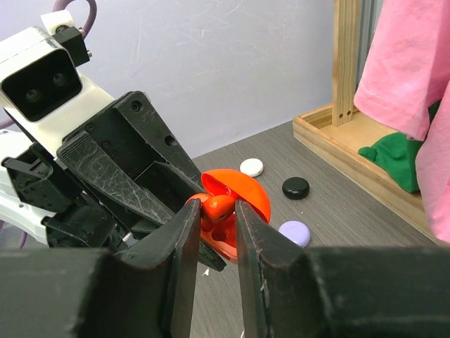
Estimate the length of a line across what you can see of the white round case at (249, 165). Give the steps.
True size ~ 4.9 cm
Edge pixels: (242, 162), (262, 172)
Apparent size = sqrt((262 - 242)**2 + (172 - 162)**2) = 22 px
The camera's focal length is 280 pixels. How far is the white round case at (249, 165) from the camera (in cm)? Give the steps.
Distance from the camera = focal length * true size / apparent size = 280 * 4.9 / 22 = 62.4 cm
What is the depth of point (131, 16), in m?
0.547
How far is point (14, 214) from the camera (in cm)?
35.2
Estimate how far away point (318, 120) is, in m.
0.642
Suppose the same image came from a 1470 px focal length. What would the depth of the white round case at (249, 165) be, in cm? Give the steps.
Distance from the camera = focal length * true size / apparent size = 1470 * 4.9 / 22 = 327.4 cm
